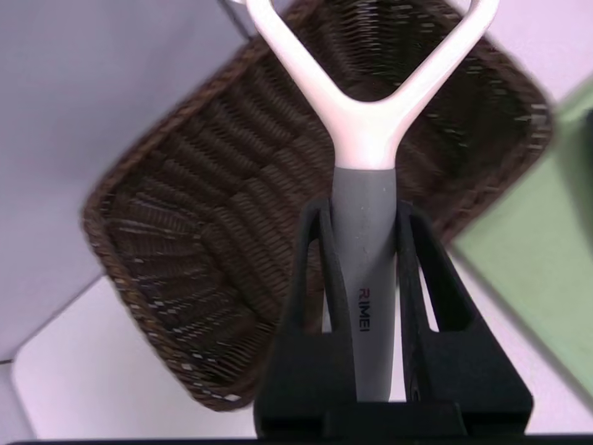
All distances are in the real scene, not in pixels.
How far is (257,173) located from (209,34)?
0.14 m

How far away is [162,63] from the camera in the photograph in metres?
0.28

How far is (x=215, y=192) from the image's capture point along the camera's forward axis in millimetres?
377

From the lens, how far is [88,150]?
29.9 centimetres

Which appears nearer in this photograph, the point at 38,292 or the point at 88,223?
the point at 88,223

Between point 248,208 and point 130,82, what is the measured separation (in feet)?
0.49

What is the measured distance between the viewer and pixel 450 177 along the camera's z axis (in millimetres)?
331

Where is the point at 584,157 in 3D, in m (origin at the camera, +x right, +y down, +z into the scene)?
(0.235, -0.053, 0.303)

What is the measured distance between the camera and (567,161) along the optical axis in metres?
0.31

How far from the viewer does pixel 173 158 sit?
323mm

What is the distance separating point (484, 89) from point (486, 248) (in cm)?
12.7

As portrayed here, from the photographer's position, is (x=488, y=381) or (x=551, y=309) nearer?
(x=488, y=381)

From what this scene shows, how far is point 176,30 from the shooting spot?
0.865 feet

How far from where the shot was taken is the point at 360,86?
370 millimetres

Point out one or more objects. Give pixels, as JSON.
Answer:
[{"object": "peeler", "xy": [364, 290]}]

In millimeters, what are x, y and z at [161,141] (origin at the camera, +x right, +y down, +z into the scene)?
(-99, -60, 306)

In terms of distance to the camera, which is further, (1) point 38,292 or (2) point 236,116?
(1) point 38,292

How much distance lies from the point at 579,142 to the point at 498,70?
0.412 ft
